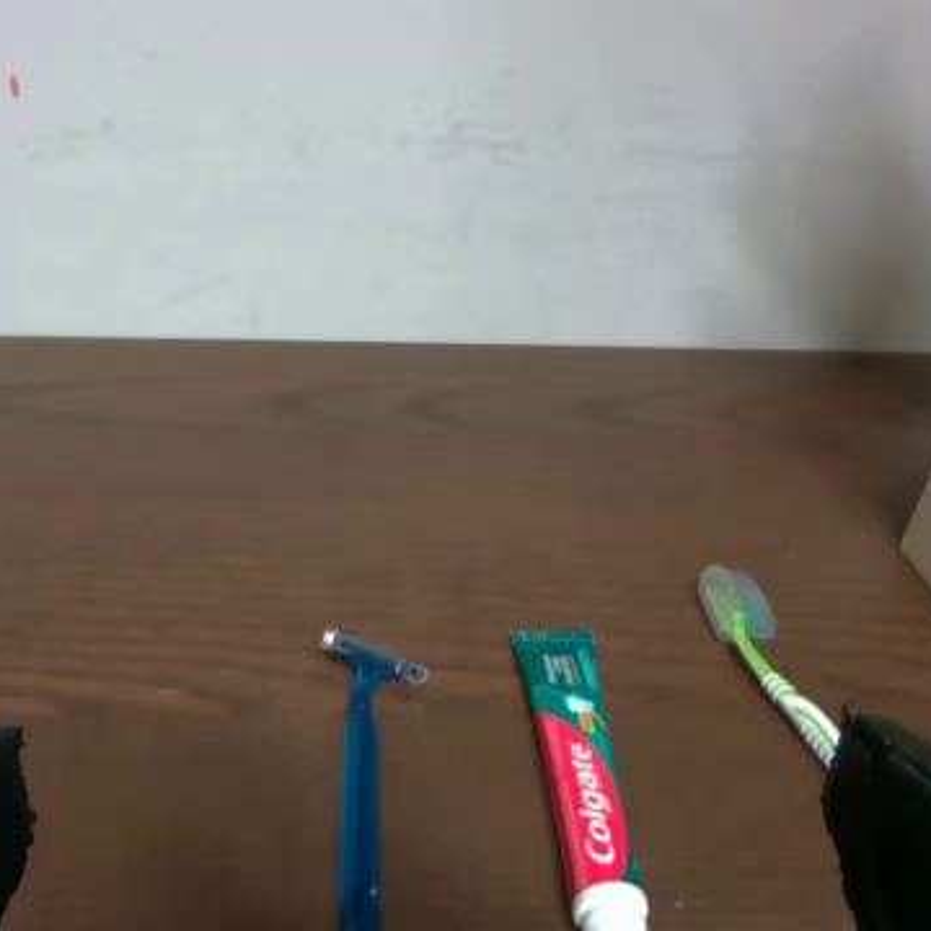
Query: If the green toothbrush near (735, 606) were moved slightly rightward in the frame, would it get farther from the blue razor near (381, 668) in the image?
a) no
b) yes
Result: b
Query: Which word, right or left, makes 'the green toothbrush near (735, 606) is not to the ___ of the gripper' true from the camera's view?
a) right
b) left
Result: b
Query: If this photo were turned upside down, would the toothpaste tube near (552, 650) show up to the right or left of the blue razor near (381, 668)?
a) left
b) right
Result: a
